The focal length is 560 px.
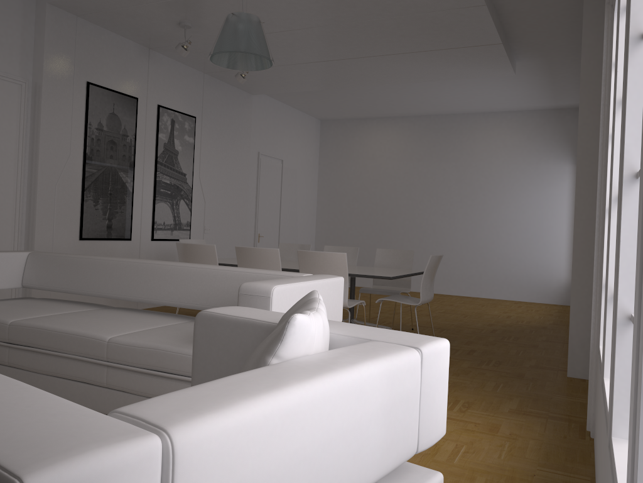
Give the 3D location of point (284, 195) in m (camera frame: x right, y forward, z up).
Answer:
(-0.71, 10.74, 0.65)

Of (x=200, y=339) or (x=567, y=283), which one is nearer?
(x=200, y=339)

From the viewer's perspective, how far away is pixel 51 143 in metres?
5.85

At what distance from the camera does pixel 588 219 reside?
14.9ft

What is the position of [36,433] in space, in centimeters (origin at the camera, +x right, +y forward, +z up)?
(-34, 66, -24)

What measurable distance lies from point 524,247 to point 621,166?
29.4ft

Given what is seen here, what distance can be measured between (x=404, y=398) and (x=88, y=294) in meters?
3.05

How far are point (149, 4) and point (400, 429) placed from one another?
18.3ft

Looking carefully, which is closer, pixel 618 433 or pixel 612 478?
pixel 612 478

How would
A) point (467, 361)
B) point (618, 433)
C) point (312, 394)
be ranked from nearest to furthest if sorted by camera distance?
point (312, 394) → point (618, 433) → point (467, 361)

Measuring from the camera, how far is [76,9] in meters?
5.88

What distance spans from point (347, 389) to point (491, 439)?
238cm

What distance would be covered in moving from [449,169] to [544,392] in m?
7.20

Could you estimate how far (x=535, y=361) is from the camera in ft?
16.7

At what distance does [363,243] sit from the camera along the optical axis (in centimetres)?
1153

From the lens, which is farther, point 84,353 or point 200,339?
point 84,353

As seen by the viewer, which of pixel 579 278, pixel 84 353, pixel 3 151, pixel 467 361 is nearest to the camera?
pixel 84 353

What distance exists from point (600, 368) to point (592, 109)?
2.61 metres

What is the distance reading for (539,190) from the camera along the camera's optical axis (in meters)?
10.1

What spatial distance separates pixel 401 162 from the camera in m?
11.2

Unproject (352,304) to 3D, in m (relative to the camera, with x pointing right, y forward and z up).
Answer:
(0.28, 4.96, -0.67)

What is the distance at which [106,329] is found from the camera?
9.71 ft

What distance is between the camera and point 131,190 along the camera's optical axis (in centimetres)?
689
